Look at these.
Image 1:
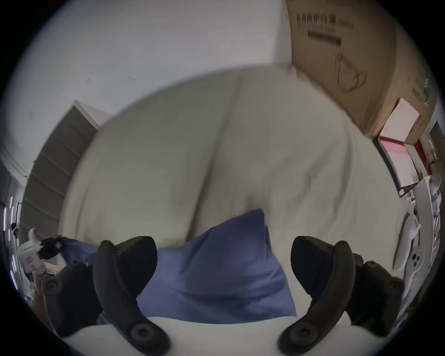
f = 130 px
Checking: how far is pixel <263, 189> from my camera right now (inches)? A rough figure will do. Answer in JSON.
{"value_in": 7}
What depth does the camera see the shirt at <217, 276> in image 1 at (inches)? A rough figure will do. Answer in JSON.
{"value_in": 6}
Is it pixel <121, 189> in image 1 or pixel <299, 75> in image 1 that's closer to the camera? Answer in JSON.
{"value": "pixel <121, 189> in image 1"}
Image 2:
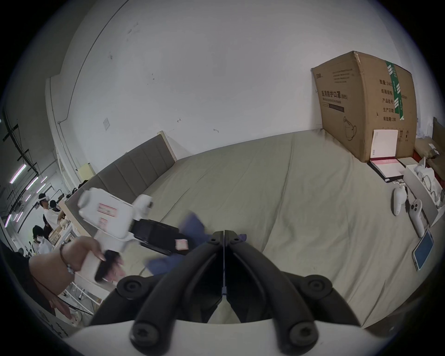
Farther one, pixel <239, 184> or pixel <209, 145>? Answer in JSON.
{"value": "pixel <209, 145>"}
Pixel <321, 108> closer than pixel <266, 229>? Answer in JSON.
{"value": false}
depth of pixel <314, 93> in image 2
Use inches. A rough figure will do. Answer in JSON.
{"value_in": 28}
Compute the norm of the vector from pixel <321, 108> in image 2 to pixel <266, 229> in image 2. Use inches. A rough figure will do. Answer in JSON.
{"value_in": 41}
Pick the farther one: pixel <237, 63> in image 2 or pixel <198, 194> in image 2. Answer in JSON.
{"value": "pixel <237, 63> in image 2"}
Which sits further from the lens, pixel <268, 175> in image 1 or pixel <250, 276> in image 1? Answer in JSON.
{"value": "pixel <268, 175> in image 1"}
